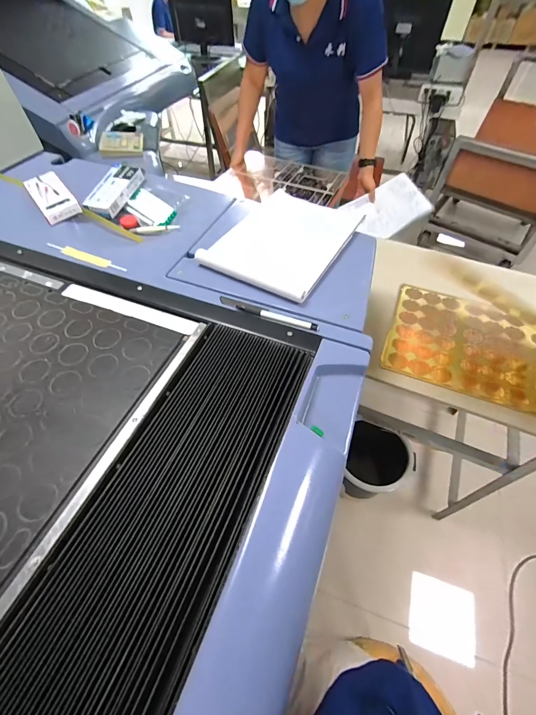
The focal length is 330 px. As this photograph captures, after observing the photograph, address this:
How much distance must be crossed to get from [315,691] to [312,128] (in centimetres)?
159.7

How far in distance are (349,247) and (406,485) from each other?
3.558 ft

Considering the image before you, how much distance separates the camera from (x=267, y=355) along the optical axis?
49.1 centimetres

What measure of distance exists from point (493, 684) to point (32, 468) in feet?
5.43

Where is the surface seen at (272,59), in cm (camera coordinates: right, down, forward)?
(1.5, -100.3, 109.6)

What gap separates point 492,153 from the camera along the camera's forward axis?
1.59 meters

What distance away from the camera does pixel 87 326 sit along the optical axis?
20.49 inches

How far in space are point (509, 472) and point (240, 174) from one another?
141.2cm

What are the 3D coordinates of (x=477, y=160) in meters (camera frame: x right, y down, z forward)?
(1.054, -0.990, 1.635)

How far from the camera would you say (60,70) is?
4.895 ft

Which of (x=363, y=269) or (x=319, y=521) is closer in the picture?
(x=319, y=521)

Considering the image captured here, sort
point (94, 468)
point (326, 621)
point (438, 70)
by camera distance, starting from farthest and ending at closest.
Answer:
point (438, 70), point (326, 621), point (94, 468)

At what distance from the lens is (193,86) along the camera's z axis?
1.85 m

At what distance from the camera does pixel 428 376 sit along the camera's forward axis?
0.73 meters

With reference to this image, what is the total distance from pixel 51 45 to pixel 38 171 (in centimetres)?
117.1

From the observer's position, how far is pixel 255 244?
2.029 feet

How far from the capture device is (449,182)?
5.863 ft

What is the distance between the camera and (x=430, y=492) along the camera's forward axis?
48.52 inches

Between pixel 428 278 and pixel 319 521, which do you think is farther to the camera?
pixel 428 278

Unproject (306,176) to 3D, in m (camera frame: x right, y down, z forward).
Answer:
(0.157, -0.732, 1.316)

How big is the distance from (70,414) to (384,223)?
3.988 ft

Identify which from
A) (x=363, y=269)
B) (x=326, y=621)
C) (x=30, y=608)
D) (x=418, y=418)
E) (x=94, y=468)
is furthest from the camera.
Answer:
(x=418, y=418)
